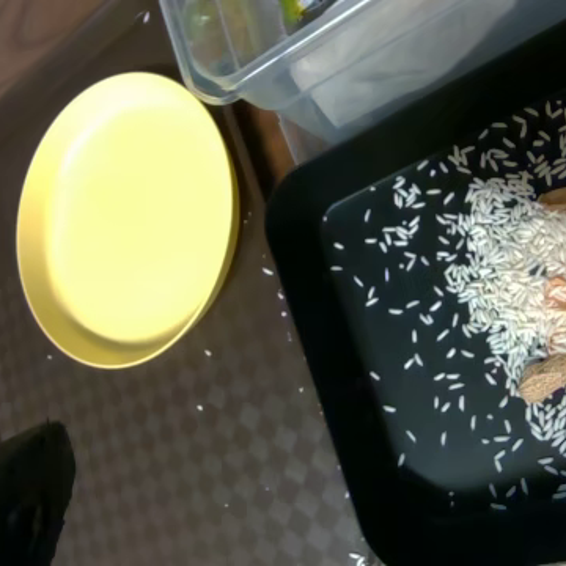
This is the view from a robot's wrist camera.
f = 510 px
> Panning which way, right or left, would be a mistake if you want the black tray near x=433, y=524 centred in the shot?
left
> If someone accidentally deleted half the image and the yellow plate near x=128, y=211 survived, which half went, left or right?
right
